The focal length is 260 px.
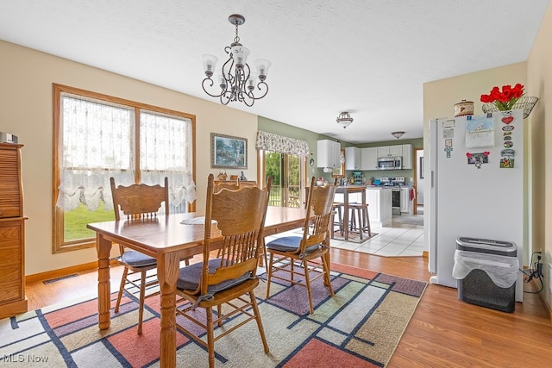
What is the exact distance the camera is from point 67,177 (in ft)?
9.38

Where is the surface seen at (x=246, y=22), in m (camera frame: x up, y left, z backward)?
(1.33, 0.25, -2.16)

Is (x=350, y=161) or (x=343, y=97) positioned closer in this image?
(x=343, y=97)

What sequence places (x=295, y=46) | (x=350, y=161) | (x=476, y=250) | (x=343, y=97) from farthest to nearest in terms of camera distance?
(x=350, y=161)
(x=343, y=97)
(x=295, y=46)
(x=476, y=250)

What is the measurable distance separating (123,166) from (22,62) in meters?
1.35

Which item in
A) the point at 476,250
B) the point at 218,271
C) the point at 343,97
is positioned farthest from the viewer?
the point at 343,97

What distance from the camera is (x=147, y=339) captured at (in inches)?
66.3

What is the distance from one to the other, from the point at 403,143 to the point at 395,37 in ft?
21.0

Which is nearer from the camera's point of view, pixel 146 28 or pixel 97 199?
pixel 146 28

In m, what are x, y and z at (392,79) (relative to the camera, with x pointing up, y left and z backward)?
(1.35, -1.50, -3.37)

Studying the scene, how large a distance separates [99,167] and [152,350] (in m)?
2.37

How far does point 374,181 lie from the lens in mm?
8461

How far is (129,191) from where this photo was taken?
7.30 feet

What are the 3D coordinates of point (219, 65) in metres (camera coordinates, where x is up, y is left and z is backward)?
(1.34, 0.64, -2.94)

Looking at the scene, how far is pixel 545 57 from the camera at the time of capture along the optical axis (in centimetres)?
215

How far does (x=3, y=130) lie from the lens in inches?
98.0

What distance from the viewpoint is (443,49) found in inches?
102

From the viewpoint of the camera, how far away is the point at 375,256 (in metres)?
3.56

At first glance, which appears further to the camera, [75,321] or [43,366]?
[75,321]

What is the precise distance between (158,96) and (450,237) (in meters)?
3.89

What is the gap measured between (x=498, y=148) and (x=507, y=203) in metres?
0.48

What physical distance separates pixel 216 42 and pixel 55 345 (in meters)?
2.62

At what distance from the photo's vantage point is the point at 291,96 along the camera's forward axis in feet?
13.2
